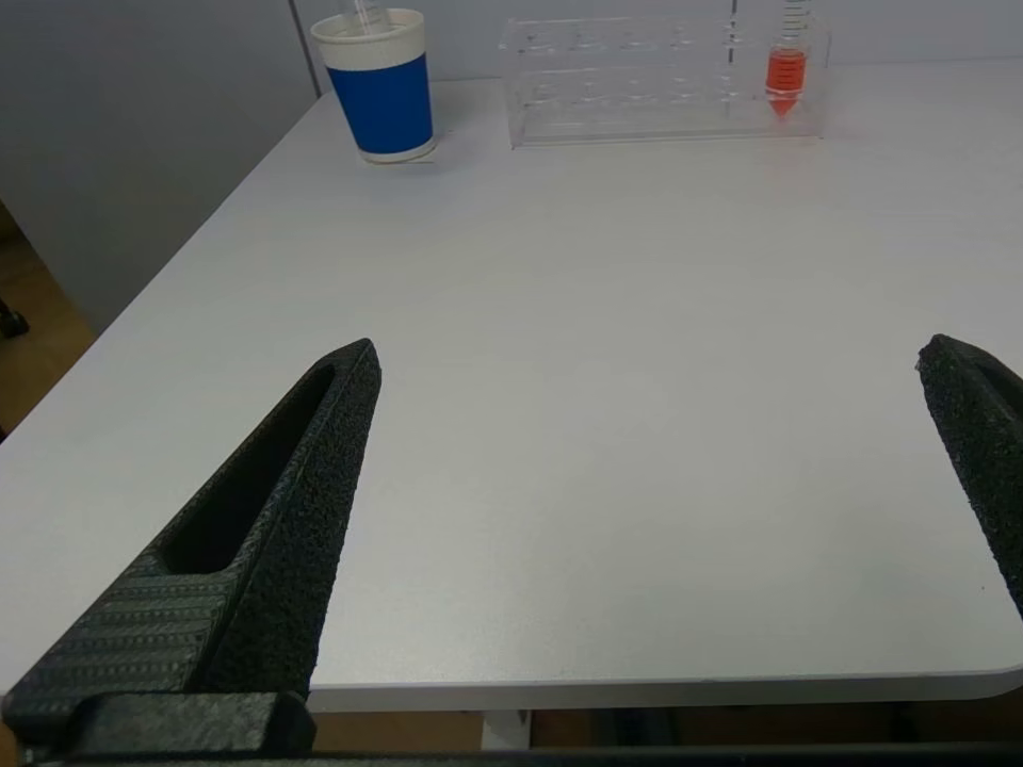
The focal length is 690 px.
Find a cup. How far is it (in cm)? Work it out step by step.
Pixel: (371, 49)
Opposite edges: (336, 91), (427, 82)
Apparent size = sqrt((427 - 336)^2 + (91 - 82)^2) = 91 px
Real size: about 6.5 cm
Depth = focal length * real size / apparent size = 690 * 6.5 / 91 = 49.3 cm
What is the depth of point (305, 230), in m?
0.453
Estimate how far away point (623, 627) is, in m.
0.233
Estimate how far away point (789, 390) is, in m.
0.315
